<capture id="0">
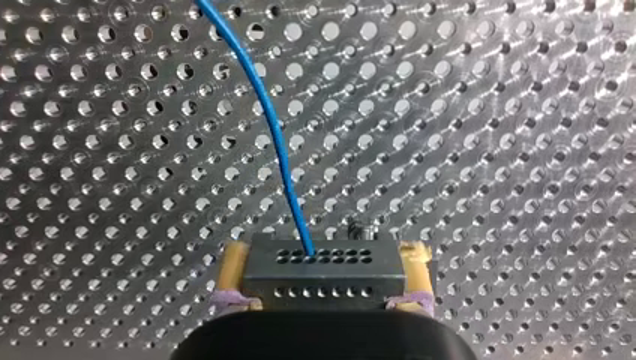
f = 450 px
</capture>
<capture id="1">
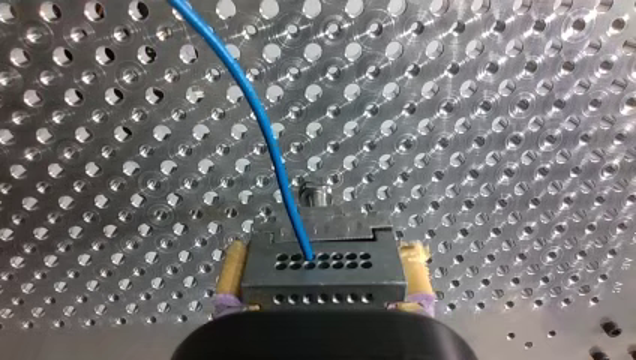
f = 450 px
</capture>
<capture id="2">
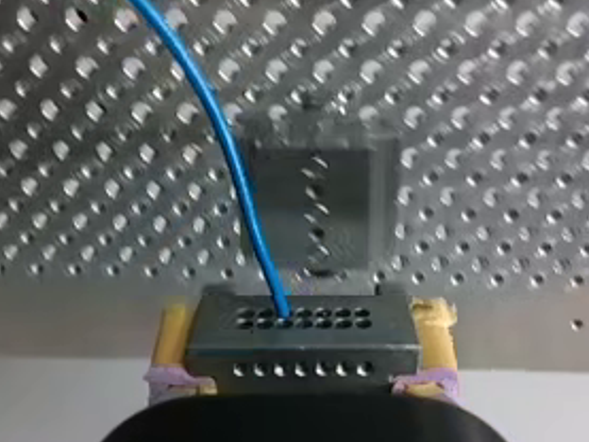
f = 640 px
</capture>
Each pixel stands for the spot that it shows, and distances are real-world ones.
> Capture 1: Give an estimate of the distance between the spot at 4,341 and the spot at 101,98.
19.2 cm.
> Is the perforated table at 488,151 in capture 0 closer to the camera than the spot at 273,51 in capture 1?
No.
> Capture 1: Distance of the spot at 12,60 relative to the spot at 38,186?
7.1 cm.
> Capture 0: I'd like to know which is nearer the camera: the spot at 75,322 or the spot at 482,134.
The spot at 482,134.
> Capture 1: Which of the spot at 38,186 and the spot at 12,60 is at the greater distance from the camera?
The spot at 38,186.
